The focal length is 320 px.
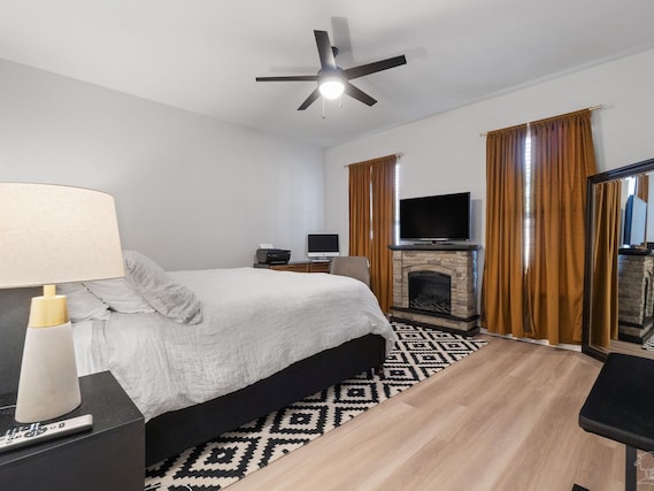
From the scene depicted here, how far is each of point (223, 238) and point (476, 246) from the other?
3.28 meters

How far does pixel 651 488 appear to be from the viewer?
1.44 meters

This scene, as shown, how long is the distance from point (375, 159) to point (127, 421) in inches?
180

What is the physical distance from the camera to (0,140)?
294 centimetres

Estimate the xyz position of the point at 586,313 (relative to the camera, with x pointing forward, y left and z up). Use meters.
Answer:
(3.03, -2.51, -0.66)

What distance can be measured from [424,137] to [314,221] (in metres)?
2.25

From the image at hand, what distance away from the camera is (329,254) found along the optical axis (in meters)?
5.32

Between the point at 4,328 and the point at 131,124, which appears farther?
the point at 131,124

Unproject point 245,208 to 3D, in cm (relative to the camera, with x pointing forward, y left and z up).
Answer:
(465, 119, 54)

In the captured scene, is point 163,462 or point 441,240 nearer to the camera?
point 163,462

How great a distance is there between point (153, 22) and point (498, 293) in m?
4.22

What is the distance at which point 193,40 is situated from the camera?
2.69 meters

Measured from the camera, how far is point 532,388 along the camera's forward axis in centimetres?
240

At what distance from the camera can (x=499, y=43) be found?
2.72 m

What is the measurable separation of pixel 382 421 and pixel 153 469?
1.27 meters

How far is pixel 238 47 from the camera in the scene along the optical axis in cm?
279

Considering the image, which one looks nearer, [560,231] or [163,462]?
[163,462]

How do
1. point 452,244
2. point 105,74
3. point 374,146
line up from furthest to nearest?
1. point 374,146
2. point 452,244
3. point 105,74

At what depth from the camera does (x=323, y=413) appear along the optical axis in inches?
82.1

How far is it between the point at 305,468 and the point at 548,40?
3666 mm

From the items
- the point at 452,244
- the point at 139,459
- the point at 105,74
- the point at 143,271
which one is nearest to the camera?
the point at 139,459

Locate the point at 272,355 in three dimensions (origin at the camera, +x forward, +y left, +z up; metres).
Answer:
(1.88, 0.32, -0.65)

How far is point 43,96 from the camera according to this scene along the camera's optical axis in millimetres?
3145
